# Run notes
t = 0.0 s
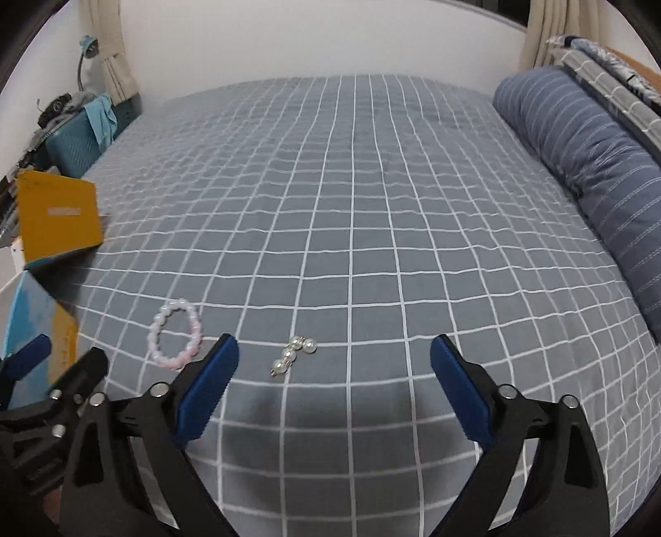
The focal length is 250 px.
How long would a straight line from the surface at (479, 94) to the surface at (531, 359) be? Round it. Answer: That's roughly 96 centimeters.
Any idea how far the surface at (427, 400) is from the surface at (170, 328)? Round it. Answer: I'd say 25 centimeters.
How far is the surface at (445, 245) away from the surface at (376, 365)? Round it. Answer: About 17 centimeters, straight-line.
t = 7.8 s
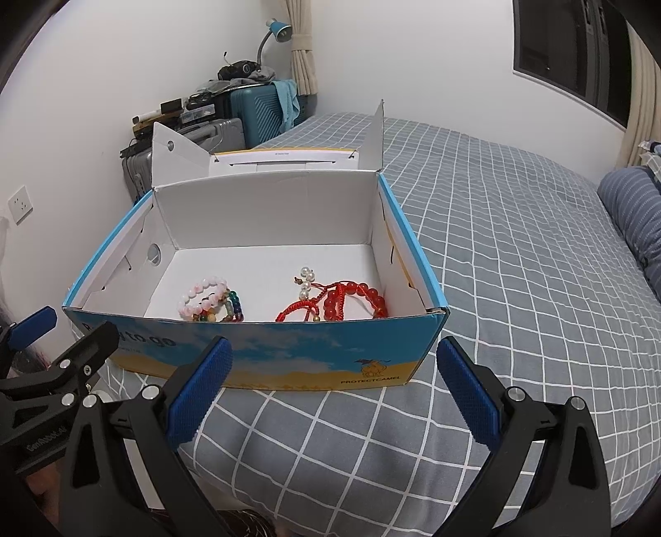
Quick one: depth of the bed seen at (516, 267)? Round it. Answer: Somewhere near 35 centimeters.
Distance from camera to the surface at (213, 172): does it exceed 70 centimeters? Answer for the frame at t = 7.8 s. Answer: no
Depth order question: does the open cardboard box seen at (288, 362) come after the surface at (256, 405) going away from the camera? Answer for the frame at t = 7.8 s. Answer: no
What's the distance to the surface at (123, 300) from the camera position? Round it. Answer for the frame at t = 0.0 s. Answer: About 23 centimeters from the camera.
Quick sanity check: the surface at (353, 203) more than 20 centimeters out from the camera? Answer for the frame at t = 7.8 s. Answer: yes
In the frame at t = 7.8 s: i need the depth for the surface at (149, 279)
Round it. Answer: 29 centimeters, roughly.
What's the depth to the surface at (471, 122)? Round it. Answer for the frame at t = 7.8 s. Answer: It's about 91 centimeters away.
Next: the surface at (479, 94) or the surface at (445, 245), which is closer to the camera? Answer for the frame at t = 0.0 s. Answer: I'd say the surface at (445, 245).
